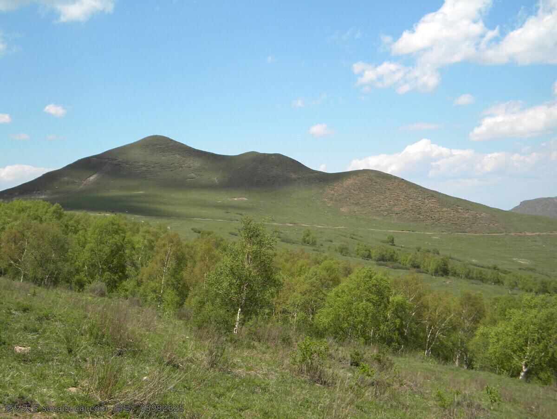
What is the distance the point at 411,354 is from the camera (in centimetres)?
3534

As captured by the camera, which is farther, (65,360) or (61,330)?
(61,330)

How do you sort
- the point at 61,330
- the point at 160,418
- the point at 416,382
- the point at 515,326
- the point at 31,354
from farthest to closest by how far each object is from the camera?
the point at 515,326 > the point at 416,382 > the point at 61,330 > the point at 31,354 > the point at 160,418

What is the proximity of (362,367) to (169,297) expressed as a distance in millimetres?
32790

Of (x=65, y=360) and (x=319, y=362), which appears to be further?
(x=319, y=362)

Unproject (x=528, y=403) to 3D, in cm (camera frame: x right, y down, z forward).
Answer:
(1361, 1056, 1827)

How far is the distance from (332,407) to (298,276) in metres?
50.1

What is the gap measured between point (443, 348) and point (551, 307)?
70.8ft

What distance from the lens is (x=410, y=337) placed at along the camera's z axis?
4756 cm

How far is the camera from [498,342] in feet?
119

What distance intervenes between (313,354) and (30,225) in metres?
47.4

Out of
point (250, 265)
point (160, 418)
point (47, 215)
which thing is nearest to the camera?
point (160, 418)

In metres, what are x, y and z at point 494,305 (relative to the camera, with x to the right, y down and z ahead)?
(37.66, 16.74, 58.72)

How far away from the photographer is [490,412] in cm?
1417

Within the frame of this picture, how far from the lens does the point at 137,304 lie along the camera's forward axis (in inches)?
1024

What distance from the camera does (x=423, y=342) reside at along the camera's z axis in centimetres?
5081

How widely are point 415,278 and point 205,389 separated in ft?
177

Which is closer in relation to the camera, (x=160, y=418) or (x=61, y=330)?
(x=160, y=418)

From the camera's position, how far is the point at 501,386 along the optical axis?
2183cm

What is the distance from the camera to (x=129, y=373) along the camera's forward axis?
28.6ft

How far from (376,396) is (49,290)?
21068mm

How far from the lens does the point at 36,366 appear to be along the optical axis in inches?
329

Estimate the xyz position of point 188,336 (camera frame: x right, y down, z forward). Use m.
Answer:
(-4.04, 5.66, 15.04)
